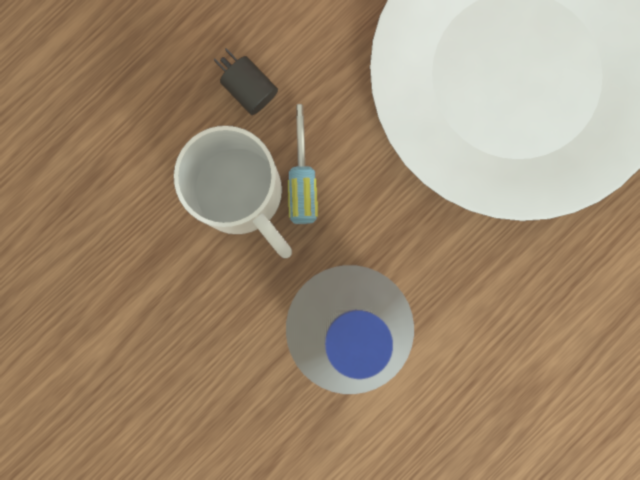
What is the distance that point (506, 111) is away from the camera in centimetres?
64.1

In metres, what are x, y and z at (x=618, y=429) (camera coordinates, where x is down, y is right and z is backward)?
(0.157, 0.247, -0.630)

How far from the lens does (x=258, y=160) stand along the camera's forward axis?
639 mm

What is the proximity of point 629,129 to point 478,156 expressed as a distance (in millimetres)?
126

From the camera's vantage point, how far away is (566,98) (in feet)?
2.105

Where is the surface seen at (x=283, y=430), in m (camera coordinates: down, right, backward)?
(0.158, -0.030, -0.630)

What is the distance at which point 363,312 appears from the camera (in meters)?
0.336

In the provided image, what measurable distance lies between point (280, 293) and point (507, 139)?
0.231 m

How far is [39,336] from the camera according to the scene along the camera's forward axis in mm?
636

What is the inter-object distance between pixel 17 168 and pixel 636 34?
53.2 cm

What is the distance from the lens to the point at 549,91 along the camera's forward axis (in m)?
0.642

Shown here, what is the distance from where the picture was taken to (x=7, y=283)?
638 millimetres

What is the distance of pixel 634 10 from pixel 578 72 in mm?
67

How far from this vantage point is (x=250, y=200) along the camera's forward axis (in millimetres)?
637

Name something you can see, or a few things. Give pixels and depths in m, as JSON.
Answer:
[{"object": "screwdriver", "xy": [302, 181], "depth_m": 0.620}, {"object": "charger", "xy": [247, 83], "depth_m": 0.621}]
